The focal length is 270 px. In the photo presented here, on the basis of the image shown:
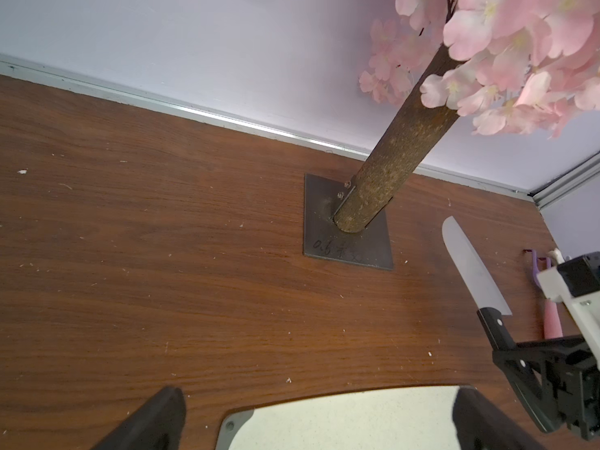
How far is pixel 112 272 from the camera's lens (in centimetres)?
30.1

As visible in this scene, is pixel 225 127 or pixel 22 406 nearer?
pixel 22 406

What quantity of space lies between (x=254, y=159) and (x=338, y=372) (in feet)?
1.00

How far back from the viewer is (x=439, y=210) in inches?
19.79

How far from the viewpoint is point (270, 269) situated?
349mm

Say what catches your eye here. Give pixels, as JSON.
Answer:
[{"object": "knife", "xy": [473, 265]}]

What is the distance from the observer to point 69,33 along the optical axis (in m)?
0.38

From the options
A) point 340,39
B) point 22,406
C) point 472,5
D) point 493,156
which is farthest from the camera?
point 493,156

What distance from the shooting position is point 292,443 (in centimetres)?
26.3

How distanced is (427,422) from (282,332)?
0.20 meters

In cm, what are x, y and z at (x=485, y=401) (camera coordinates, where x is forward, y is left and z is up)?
(7.7, -5.6, -5.0)

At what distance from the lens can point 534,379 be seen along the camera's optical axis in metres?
0.26

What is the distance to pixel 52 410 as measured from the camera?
235 mm

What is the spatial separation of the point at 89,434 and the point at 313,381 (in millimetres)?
200

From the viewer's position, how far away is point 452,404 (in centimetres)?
32.4

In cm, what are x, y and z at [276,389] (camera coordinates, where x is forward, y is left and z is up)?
(28.5, 2.4, -16.2)

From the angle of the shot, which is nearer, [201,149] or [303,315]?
[303,315]

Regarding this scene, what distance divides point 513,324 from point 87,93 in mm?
718
